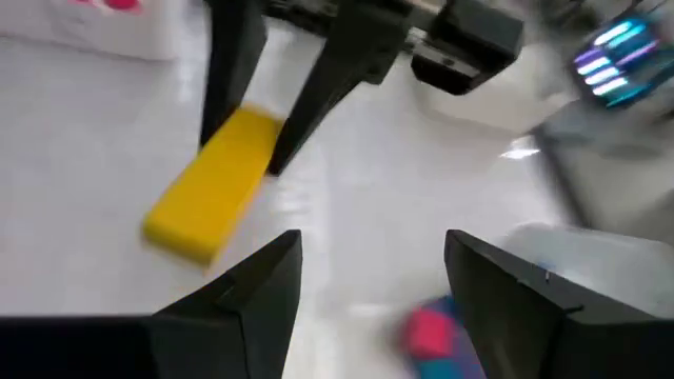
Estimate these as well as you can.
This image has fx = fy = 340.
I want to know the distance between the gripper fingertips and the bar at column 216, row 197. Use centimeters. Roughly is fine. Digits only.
6
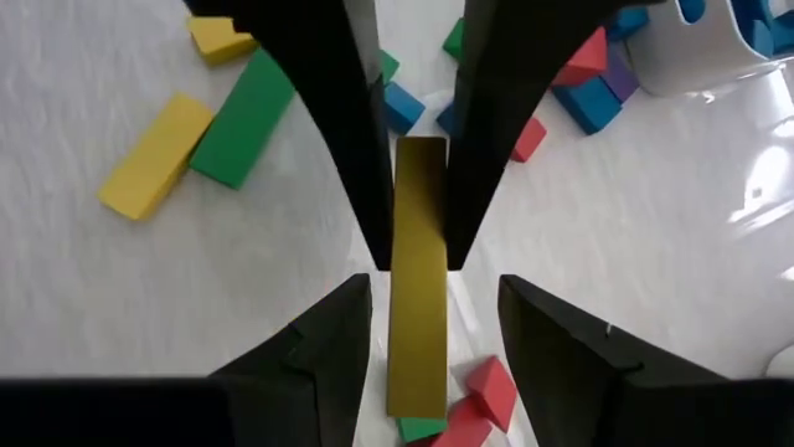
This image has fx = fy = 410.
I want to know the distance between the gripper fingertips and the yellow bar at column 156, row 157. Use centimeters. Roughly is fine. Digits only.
20
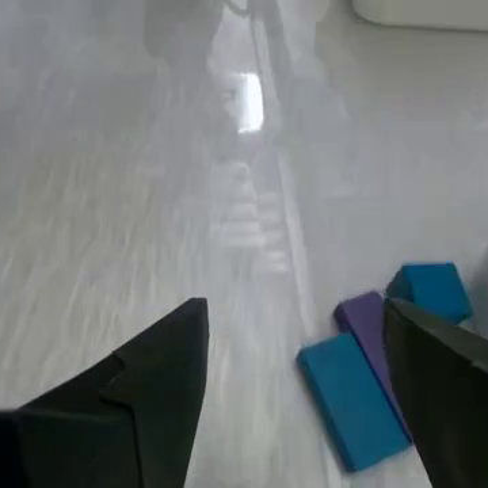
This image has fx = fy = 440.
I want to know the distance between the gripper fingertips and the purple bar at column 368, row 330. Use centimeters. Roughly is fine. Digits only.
13
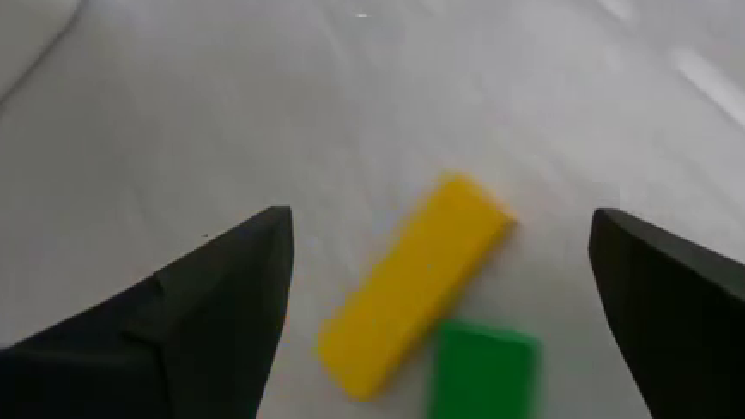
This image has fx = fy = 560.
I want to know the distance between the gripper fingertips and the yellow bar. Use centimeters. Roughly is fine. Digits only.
7
